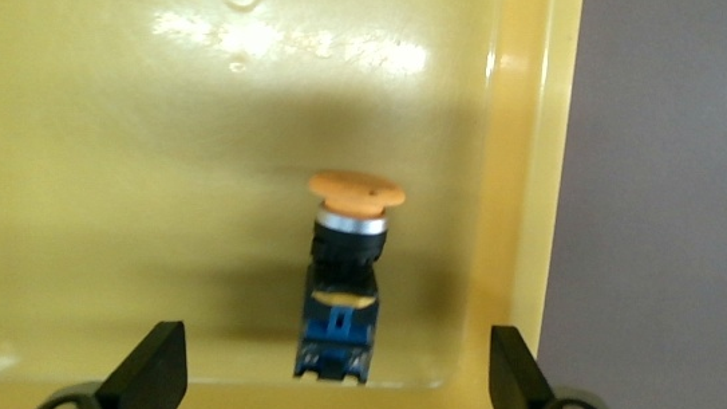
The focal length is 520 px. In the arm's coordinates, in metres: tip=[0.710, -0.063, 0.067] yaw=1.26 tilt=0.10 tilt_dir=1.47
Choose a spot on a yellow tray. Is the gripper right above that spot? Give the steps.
Yellow tray: at (106, 161)
Spot straight below the gripper: (339, 304)
Gap right in the picture ≈ -0.094 m
Gap up in the picture ≈ 0.052 m
Picture right, in the arm's axes = (cos(yaw), sin(yaw)) = (cos(1.26), sin(1.26)) = (0.306, 0.952)
Picture up, in the arm's axes = (-sin(yaw), cos(yaw)) = (-0.952, 0.306)
Move = gap right × picture right + gap up × picture up = -0.094 × (0.306, 0.952) + 0.052 × (-0.952, 0.306) = (-0.078, -0.074) m
New position = tip + move = (0.710, -0.063) + (-0.078, -0.074) = (0.632, -0.137) m
Distance to move = √((-0.078)² + (-0.074)²) = 0.108 m
Lined up (within 0.02 m)? 0.108 ≥ 0.02, so no
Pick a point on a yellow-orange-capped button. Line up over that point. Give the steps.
Yellow-orange-capped button: at (344, 276)
Spot straight below the gripper: (339, 304)
Gap right in the picture ≈ 0.002 m
Gap up in the picture ≈ 0.009 m
Picture right, in the arm's axes = (cos(yaw), sin(yaw)) = (cos(1.26), sin(1.26)) = (0.306, 0.952)
Picture up, in the arm's axes = (-sin(yaw), cos(yaw)) = (-0.952, 0.306)
Move = gap right × picture right + gap up × picture up = 0.002 × (0.306, 0.952) + 0.009 × (-0.952, 0.306) = (-0.008, 0.005) m
New position = tip + move = (0.710, -0.063) + (-0.008, 0.005) = (0.702, -0.058) m
Distance to move = √((-0.008)² + 0.005²) = 0.009 m
Lined up already (within 0.02 m)? 0.009 < 0.02, so yes
